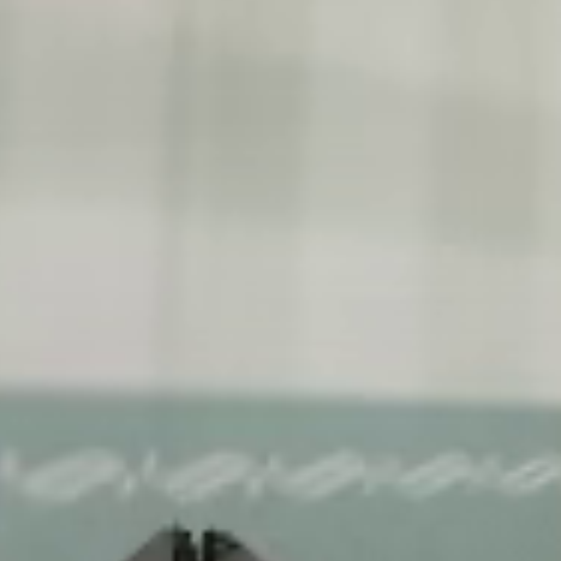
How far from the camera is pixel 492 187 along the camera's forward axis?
388mm

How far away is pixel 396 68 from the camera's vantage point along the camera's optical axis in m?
0.371

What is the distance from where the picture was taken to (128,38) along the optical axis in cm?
32.7

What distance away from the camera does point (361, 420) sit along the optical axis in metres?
0.362

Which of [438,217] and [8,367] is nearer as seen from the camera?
[8,367]

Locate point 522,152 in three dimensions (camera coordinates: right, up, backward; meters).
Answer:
(0.065, 0.035, -0.394)

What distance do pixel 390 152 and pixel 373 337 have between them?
0.156 ft

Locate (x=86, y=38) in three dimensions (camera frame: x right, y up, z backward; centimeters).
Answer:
(-4.3, 5.4, -32.1)

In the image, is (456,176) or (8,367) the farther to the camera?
(456,176)

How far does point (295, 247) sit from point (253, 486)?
0.059 meters

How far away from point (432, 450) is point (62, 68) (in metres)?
0.139

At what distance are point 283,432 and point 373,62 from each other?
0.316 ft

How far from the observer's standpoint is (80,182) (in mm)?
319

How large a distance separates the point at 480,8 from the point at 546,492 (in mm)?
132

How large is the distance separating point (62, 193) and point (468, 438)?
132mm

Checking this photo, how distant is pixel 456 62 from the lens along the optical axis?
0.382 metres

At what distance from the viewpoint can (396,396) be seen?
0.368m

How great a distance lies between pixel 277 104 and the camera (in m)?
0.350

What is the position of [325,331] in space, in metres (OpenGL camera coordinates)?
(0.011, -0.013, -0.356)

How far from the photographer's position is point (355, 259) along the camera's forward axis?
0.362 m
